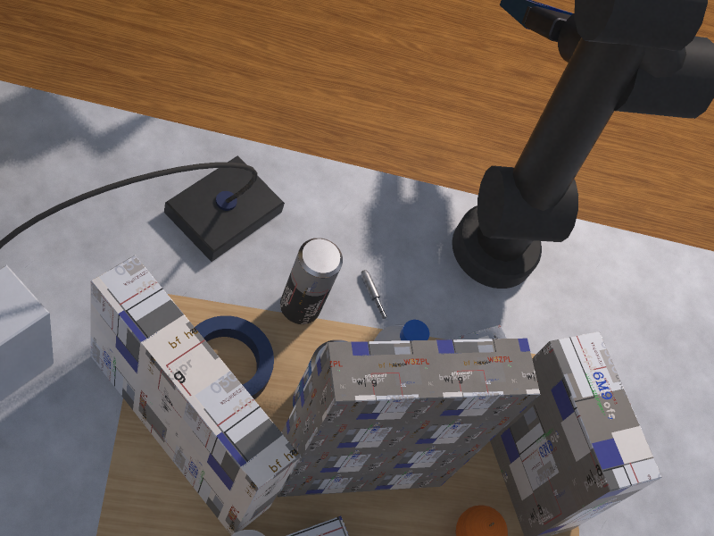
The width of the can near (311, 280) is 5.2 centimeters.
A straight line from the plug near (372, 291) to the box near (573, 440) would be 35.0 centimeters long.
Checking the plug against the box near (573, 440), the farther from the camera turns out to be the plug.
